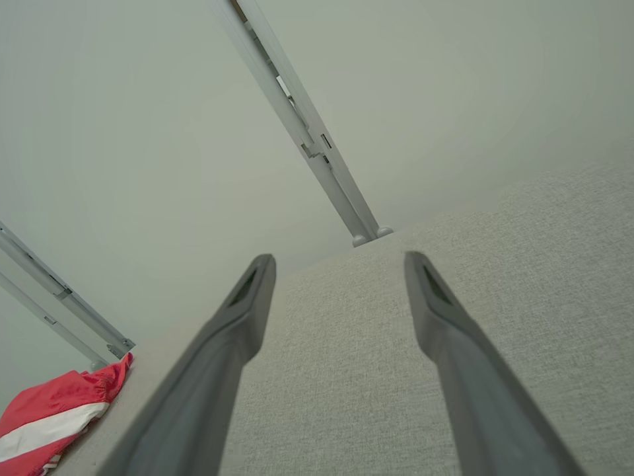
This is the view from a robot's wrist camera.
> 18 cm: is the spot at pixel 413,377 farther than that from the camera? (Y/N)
Y
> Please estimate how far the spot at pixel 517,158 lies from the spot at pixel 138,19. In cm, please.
approx. 81.2 cm
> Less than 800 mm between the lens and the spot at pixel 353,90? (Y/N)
Y
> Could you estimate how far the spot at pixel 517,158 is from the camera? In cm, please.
approx. 63.5 cm
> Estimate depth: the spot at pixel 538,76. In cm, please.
approx. 55.8 cm
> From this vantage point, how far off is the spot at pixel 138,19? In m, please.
approx. 0.655 m
